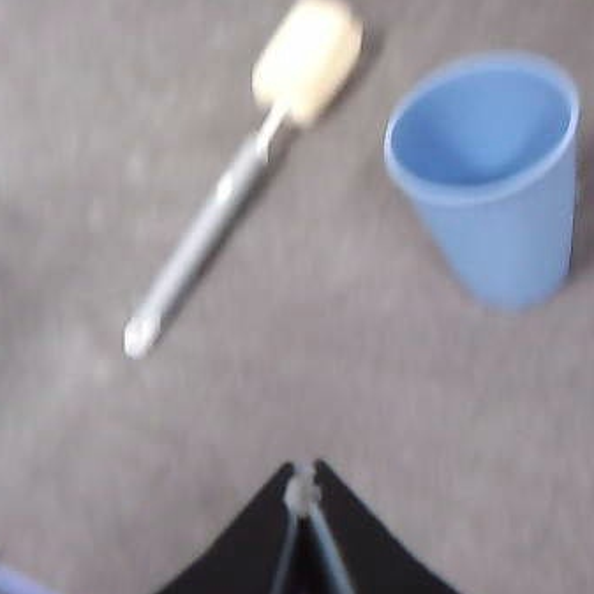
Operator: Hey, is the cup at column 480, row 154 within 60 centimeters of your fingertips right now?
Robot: Yes
